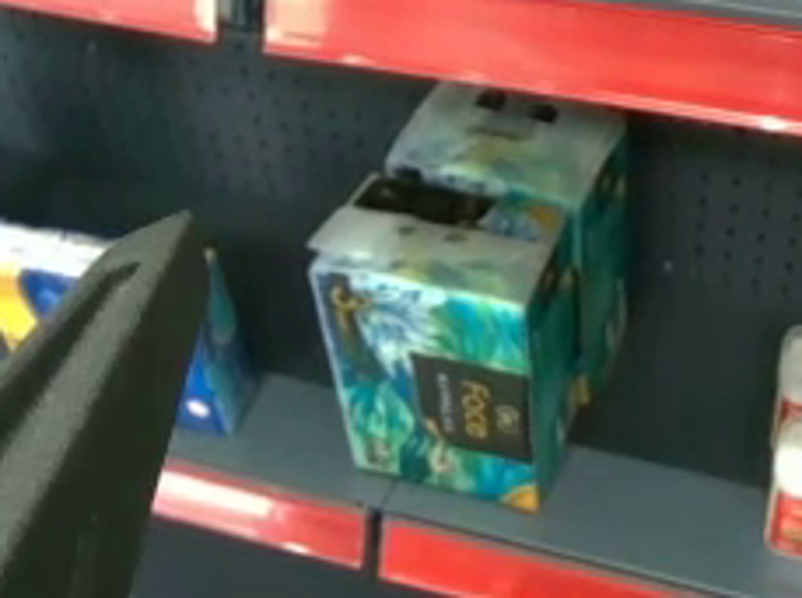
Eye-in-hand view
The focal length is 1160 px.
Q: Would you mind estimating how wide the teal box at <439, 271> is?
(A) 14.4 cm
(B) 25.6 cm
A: A
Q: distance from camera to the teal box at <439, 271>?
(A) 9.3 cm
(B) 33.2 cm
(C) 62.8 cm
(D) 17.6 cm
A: C
